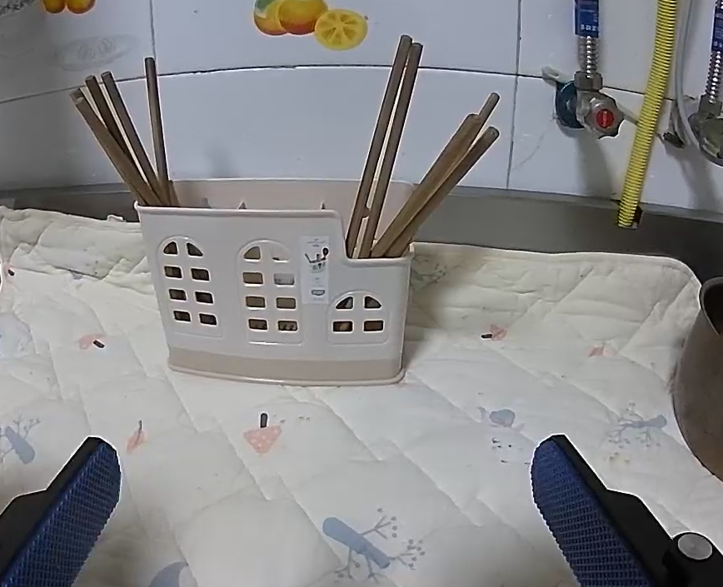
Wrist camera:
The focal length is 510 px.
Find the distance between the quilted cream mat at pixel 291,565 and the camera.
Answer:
25.1 centimetres
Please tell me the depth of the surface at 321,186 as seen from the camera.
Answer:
37.6 centimetres
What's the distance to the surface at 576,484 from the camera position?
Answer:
8.6 centimetres
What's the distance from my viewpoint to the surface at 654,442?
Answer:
32.6 centimetres
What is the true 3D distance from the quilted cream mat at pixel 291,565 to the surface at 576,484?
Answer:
21.5 centimetres
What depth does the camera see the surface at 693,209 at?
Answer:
44.7 centimetres
